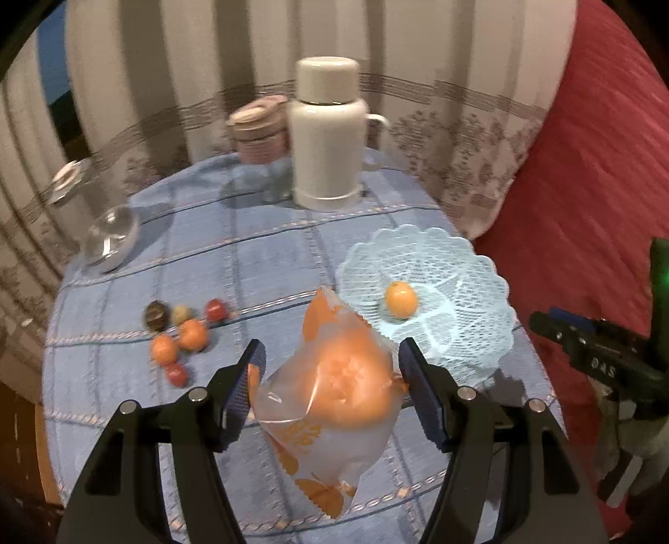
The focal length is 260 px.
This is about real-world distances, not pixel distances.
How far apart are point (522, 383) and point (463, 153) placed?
64.9 cm

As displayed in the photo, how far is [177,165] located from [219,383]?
0.611m

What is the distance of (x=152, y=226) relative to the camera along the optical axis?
408 millimetres

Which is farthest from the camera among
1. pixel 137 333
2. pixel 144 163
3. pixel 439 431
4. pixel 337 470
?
pixel 144 163

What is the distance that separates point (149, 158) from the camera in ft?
1.441

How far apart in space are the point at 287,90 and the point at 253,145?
191 mm

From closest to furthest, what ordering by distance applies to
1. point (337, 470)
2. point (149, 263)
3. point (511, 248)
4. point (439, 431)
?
point (439, 431) → point (337, 470) → point (149, 263) → point (511, 248)

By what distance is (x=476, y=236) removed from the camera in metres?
0.997

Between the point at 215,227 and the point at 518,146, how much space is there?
962 millimetres

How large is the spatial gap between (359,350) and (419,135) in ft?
1.959

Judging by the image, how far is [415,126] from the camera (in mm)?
513

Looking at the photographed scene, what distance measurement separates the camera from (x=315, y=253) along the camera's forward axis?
0.365m

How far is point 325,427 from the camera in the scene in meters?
0.085

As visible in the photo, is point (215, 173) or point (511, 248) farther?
point (511, 248)

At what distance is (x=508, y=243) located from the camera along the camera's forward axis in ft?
3.014

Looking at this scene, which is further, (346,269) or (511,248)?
(511,248)

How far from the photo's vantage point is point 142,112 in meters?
0.353

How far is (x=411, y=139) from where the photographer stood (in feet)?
1.798

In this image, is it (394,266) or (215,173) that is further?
(215,173)

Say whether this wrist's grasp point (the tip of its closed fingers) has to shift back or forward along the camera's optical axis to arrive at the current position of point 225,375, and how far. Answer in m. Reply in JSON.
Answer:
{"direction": "back", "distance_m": 0.047}

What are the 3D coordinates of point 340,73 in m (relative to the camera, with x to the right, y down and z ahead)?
(0.011, -0.264, 0.260)

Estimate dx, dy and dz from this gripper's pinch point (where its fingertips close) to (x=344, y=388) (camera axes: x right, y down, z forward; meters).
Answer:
(0.005, 0.008, -0.040)

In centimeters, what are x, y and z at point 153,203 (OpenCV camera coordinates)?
(-37.7, -15.2, 43.2)

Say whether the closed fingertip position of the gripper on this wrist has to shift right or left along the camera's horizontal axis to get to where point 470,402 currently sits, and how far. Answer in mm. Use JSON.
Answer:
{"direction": "right", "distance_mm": 44}

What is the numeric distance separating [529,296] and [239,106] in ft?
3.880

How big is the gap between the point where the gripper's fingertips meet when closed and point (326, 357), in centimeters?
3.4

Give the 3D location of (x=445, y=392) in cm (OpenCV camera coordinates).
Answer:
(3.8, 3.9, 7.3)
